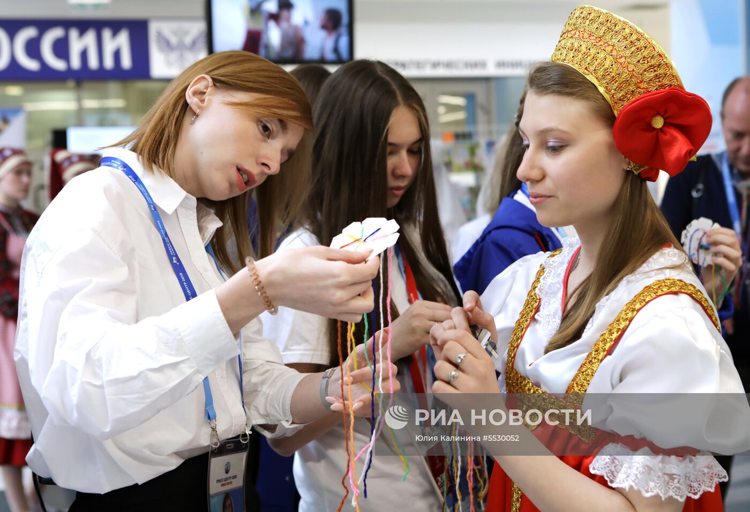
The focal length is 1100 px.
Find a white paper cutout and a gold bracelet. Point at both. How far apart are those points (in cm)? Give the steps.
White paper cutout: pixel (368, 236), depth ≈ 135.7 cm
Gold bracelet: pixel (260, 286), depth ≈ 128.7 cm
Offset in the image plane ≈ 14.0 cm
Depth offset = 135.7 − 128.7 = 7.0 cm
Distance = √(offset in the image plane² + depth offset²) = √(14.0² + 7.0²) = 15.7 cm
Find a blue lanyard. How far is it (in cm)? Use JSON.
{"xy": [178, 273], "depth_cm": 146.3}
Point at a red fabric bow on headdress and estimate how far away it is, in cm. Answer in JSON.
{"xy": [662, 130], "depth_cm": 138.6}
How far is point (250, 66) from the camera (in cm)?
150.7
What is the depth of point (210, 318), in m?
1.269
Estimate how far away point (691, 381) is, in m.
1.276
